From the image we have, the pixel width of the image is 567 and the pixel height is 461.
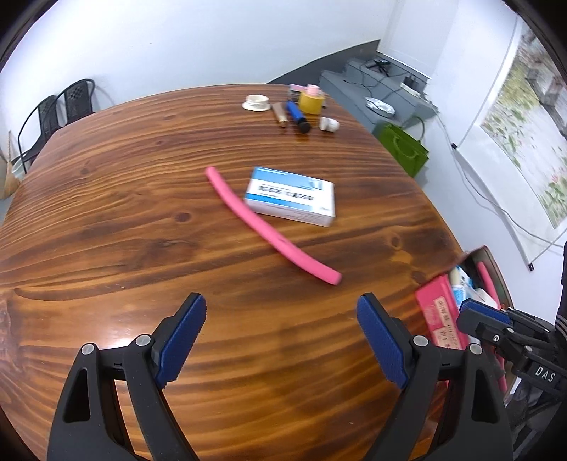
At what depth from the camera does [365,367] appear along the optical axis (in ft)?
0.625

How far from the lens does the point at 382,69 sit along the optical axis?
1.202 m

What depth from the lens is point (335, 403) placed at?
167 mm

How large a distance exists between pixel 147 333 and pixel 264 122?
430mm

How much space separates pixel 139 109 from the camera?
1.386 ft

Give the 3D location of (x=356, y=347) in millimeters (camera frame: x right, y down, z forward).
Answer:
(82, 116, 203)

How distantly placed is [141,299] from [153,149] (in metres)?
0.278

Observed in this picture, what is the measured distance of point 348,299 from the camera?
0.233 m

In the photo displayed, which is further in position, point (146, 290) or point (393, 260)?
point (393, 260)

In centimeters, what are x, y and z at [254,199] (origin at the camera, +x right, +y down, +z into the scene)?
(-3.0, -4.7, 26.2)

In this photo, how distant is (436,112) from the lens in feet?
3.012

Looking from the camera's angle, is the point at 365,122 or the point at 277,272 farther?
the point at 365,122

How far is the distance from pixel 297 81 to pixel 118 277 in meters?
1.932

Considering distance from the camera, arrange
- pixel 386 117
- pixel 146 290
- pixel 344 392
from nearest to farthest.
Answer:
pixel 344 392 < pixel 146 290 < pixel 386 117

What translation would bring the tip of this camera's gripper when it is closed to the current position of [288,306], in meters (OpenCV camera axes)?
(0.010, 0.036, 0.089)

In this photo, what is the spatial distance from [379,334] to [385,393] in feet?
0.560

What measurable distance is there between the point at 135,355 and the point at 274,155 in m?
0.350

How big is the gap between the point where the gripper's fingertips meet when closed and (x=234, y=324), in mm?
97

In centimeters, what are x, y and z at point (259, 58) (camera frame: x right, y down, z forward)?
(-15.2, -141.0, 127.7)

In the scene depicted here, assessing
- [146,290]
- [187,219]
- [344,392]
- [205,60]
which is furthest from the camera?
[205,60]

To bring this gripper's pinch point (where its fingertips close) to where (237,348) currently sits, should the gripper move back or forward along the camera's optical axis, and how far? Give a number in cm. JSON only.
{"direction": "forward", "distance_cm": 5.8}

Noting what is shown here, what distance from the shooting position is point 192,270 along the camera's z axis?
0.225m

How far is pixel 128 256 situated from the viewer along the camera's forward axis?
0.716 feet

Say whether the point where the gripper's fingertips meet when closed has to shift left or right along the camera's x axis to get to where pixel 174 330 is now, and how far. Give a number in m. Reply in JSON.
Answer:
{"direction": "left", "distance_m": 0.044}

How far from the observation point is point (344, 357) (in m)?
0.196

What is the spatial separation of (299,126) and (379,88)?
128.9 cm

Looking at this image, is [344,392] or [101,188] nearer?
[344,392]
